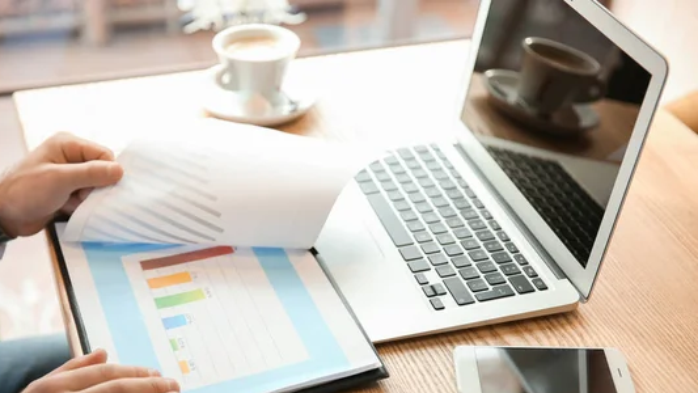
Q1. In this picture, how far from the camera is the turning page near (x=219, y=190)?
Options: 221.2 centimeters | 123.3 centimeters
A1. 123.3 centimeters

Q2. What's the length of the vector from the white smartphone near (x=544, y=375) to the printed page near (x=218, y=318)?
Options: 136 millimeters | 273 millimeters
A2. 273 millimeters

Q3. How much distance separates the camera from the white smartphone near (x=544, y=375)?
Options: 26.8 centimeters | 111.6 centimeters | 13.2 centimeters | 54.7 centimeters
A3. 111.6 centimeters

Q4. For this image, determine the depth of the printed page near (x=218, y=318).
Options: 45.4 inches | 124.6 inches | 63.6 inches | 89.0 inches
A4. 45.4 inches

